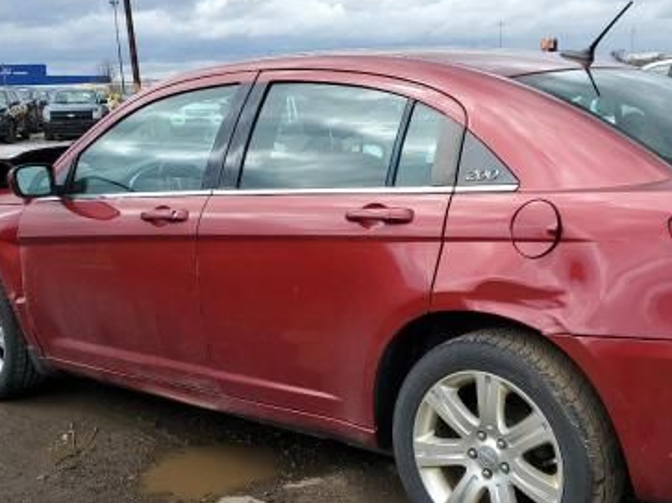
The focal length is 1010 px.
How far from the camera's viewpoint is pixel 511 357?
2815mm

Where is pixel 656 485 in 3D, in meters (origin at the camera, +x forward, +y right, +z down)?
(2.67, 0.87, 0.63)

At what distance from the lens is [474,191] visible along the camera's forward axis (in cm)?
297

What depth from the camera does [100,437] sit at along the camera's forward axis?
4495 mm

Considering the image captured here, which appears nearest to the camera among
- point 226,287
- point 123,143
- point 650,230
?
point 650,230

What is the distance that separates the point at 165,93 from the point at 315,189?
1.03 metres

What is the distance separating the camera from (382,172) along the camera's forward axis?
3.27m

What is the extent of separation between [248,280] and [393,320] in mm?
646

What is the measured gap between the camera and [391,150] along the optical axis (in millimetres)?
3273

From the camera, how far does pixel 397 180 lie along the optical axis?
3.21 meters

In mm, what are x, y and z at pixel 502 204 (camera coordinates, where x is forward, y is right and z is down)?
(2886, 477, -136)

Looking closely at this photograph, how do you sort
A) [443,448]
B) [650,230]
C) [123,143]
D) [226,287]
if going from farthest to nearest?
[123,143] > [226,287] > [443,448] > [650,230]

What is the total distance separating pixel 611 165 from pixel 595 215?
0.20m

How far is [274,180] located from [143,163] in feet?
2.61

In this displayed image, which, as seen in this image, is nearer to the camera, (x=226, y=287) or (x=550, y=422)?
(x=550, y=422)

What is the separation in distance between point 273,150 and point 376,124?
46 cm

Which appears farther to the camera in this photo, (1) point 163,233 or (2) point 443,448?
(1) point 163,233

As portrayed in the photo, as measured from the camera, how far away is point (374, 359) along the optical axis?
321cm

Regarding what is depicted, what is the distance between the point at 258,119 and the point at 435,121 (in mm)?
804

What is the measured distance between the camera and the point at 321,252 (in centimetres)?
331

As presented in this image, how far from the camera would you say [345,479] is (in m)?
3.86

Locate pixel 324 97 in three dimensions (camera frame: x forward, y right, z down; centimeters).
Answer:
(355, -4, -53)

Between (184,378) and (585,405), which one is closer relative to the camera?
(585,405)
